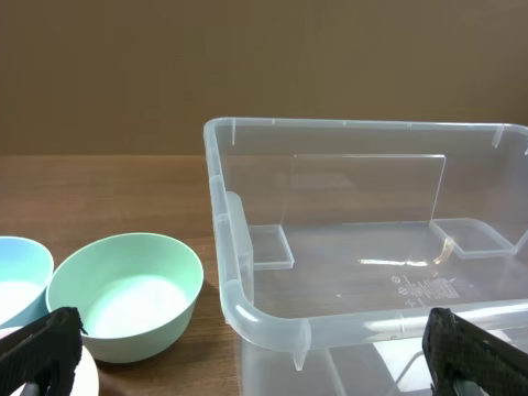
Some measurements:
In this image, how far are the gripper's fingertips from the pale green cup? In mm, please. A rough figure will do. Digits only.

276

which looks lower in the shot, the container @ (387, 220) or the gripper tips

the gripper tips

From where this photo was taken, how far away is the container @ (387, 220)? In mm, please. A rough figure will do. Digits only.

441

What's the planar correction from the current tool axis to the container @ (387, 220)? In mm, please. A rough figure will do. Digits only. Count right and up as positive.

164, -146

